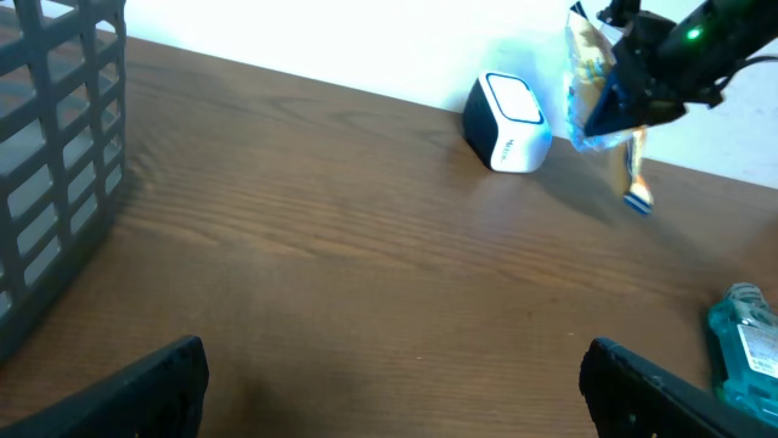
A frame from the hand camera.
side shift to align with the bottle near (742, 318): Right 12.3in
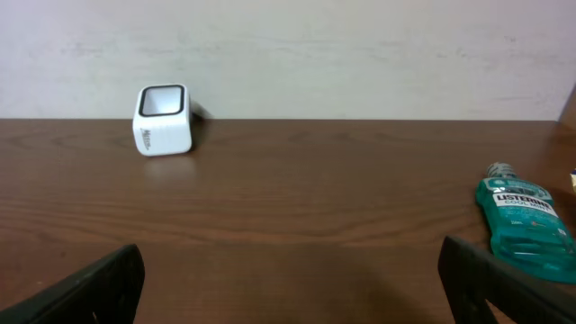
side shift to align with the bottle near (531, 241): Right 9.4in
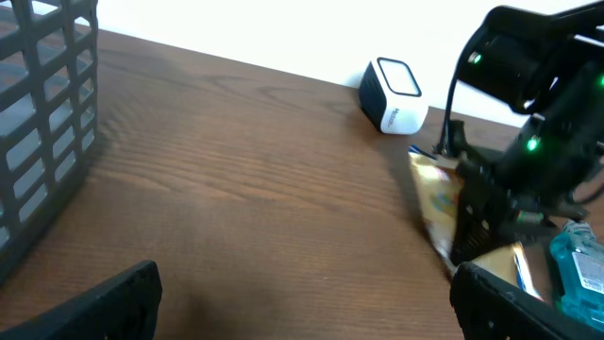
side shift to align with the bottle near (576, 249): Right 12.3in
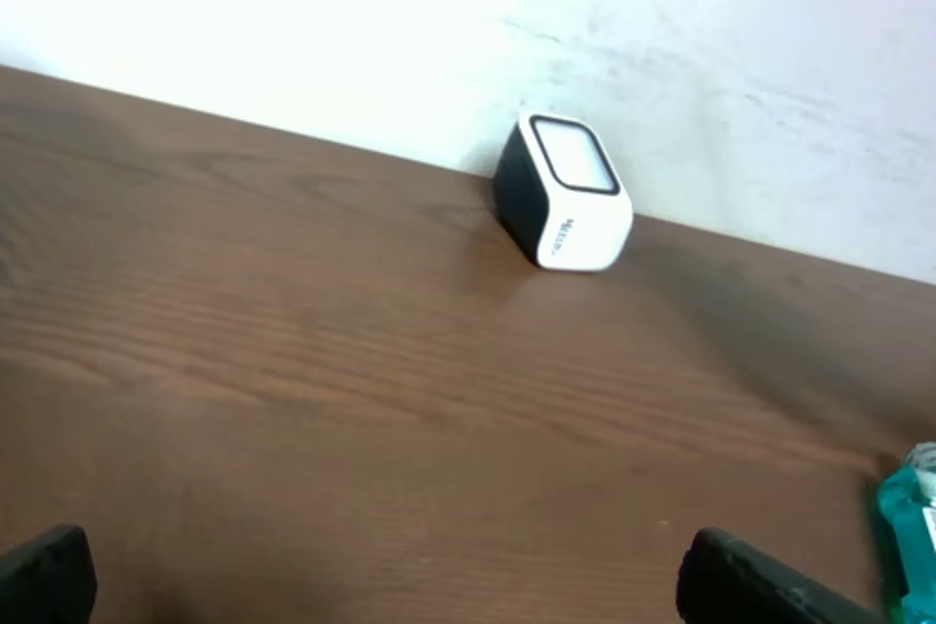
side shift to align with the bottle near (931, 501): Right 12.3in
